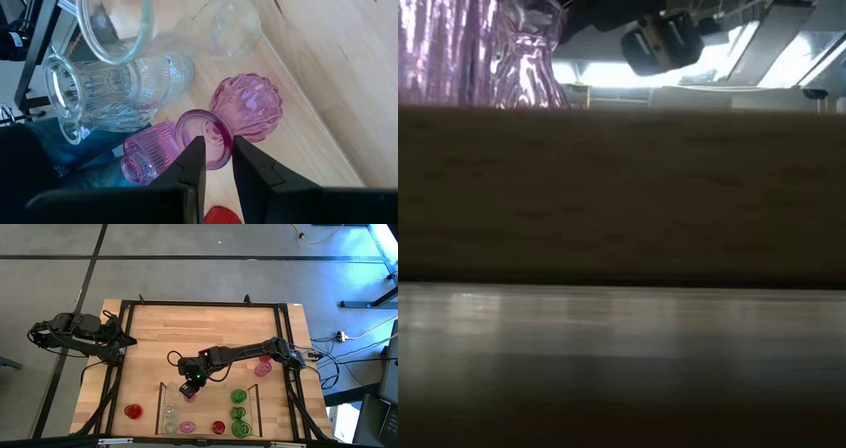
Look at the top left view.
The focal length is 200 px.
### The gripper should point straight at the round pink vase near <247, 106>. How far must it move in each in-plane direction?
Right by 0.9 in, up by 0.5 in.

